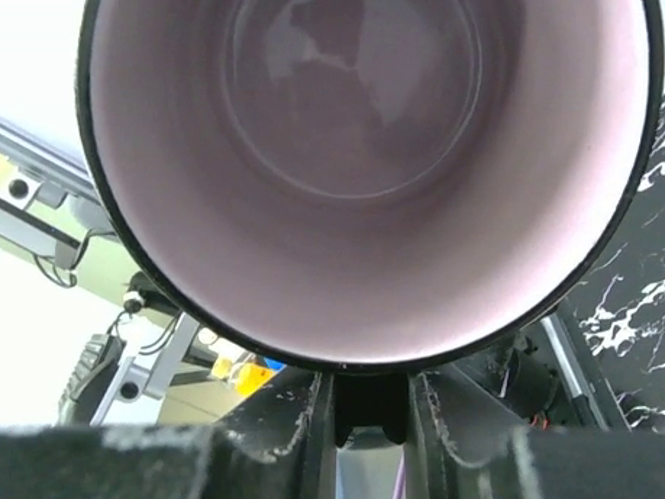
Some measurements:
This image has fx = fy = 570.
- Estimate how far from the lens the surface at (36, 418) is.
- About 2029 mm.
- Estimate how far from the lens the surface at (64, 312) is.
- About 2355 mm.
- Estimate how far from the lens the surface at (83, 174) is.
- About 780 mm.
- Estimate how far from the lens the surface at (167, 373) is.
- About 826 mm.
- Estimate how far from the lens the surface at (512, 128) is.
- About 118 mm.
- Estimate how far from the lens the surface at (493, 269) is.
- About 104 mm.
